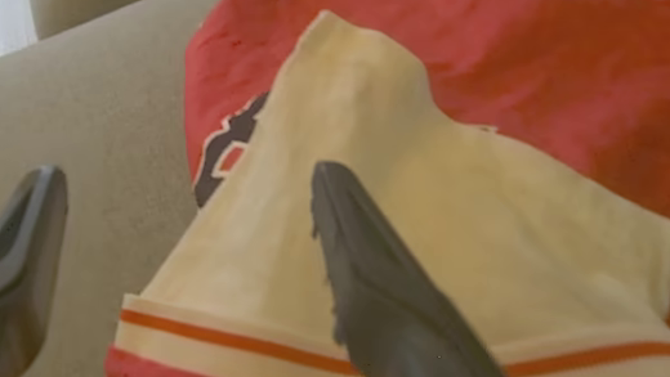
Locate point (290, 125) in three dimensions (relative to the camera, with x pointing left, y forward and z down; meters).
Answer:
(0.014, 0.204, -0.020)

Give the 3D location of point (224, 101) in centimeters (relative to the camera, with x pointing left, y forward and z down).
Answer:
(4.6, 26.4, -3.7)

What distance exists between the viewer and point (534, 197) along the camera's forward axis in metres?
0.192

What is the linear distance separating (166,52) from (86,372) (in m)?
0.202

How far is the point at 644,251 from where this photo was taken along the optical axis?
178mm

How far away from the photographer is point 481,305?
0.563ft

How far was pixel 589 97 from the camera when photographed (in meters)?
0.262

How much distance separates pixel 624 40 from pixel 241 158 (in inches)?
7.14

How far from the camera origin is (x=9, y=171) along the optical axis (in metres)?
0.292

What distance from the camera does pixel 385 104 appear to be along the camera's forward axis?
0.205m

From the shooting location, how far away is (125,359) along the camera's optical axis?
17.4 centimetres

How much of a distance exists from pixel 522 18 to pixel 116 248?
7.87 inches

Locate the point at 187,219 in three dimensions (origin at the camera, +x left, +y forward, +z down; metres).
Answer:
(0.059, 0.254, 0.013)

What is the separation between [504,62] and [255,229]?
0.467ft

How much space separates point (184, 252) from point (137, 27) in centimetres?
24.3

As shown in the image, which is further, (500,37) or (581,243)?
(500,37)

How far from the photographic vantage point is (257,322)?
0.556 ft

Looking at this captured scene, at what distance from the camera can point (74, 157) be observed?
29.1 centimetres

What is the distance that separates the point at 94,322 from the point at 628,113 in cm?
20.2
